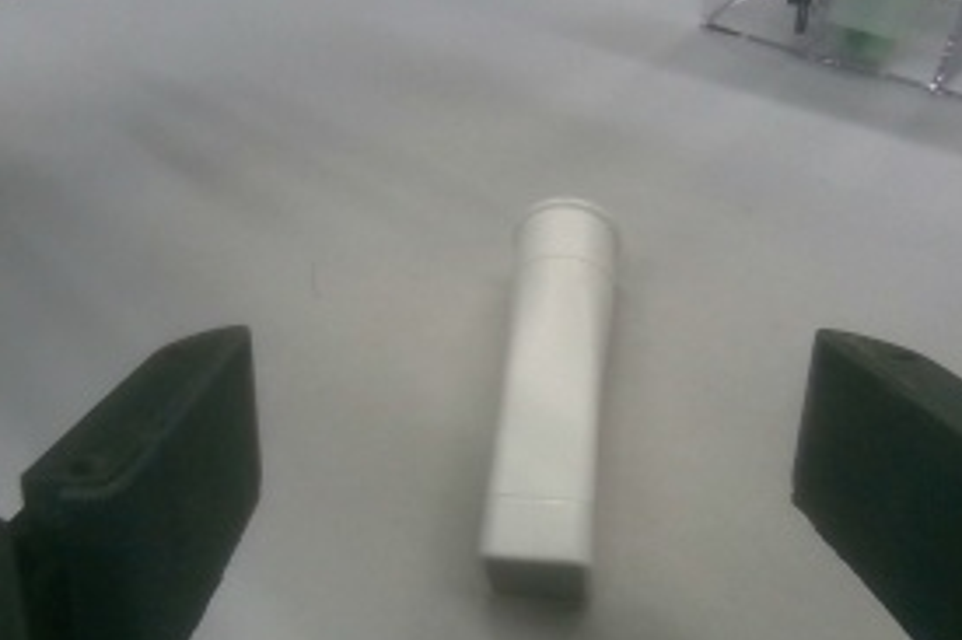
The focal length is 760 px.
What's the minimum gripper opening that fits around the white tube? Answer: About 0.8in.
